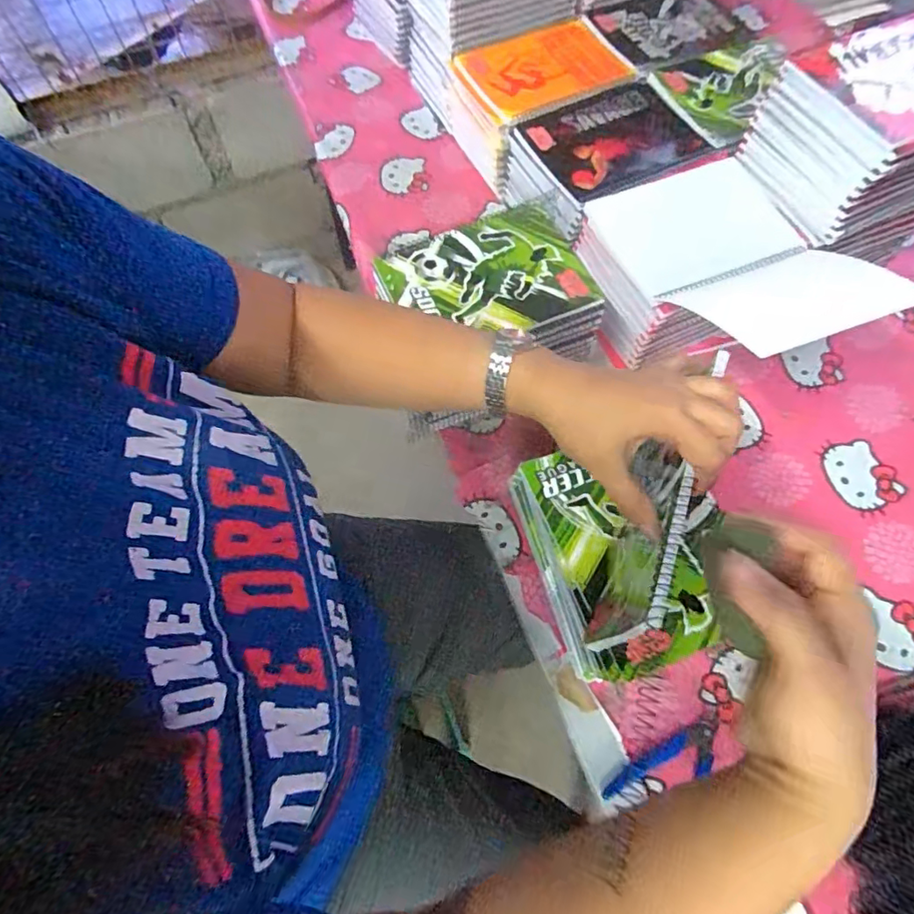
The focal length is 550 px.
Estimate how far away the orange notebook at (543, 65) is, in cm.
74.0
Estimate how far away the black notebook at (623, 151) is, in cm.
67.9
